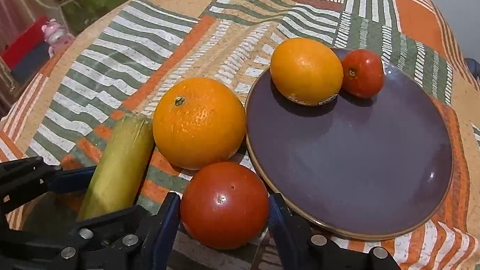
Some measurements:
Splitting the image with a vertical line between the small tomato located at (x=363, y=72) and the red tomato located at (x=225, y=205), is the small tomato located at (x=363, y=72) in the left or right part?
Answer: right
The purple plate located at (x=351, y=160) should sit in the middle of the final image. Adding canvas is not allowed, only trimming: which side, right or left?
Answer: left
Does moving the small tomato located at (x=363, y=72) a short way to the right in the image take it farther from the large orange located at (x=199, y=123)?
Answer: yes
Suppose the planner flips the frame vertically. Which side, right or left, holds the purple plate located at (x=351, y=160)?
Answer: right
